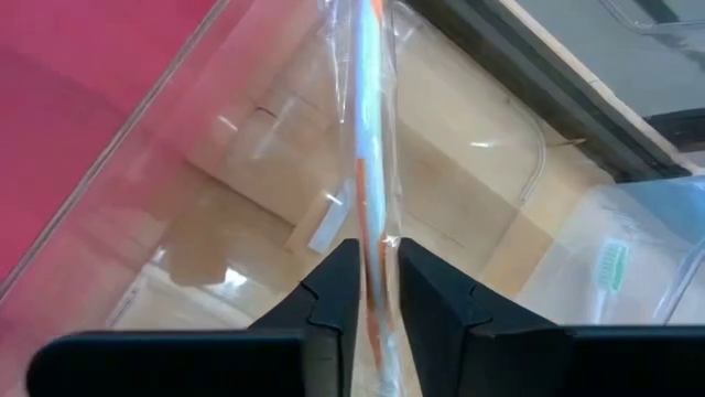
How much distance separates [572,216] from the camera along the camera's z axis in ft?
0.67

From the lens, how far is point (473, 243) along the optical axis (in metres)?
0.19

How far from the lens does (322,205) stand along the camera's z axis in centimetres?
17.7

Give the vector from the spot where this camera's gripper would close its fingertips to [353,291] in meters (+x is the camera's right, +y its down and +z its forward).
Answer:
(-0.010, 0.001, -0.036)

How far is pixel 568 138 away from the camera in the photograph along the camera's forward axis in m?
0.20

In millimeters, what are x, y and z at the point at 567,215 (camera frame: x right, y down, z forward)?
(126, 11, 205)

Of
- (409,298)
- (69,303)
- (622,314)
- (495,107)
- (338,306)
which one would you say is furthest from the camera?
(622,314)

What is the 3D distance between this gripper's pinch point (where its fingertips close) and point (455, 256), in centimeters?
9.6

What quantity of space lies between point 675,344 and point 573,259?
0.20m

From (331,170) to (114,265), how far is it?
0.350 ft

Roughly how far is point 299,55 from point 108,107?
88 millimetres

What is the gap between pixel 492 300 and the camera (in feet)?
0.23

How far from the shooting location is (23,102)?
0.15 meters

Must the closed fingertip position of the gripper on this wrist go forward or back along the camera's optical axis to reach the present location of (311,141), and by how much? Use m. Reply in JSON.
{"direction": "forward", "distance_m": 0.065}

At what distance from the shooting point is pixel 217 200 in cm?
16.7

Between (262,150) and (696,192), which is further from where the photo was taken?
(696,192)

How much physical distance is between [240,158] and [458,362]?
0.13m

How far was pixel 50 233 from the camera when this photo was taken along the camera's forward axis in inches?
6.02

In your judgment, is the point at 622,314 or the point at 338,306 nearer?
the point at 338,306

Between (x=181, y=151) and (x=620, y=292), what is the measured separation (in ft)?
0.85

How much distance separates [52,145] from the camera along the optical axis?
152 mm

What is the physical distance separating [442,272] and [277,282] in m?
0.11

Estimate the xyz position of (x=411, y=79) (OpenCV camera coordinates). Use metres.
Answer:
(0.031, -0.059, 0.181)

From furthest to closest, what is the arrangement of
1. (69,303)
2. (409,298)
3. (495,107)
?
(495,107) > (69,303) > (409,298)

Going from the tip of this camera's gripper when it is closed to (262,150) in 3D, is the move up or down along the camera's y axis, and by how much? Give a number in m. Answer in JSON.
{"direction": "up", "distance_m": 0.040}

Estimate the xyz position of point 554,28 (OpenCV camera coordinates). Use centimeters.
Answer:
(11.2, -9.2, 19.4)

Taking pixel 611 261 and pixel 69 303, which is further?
pixel 611 261
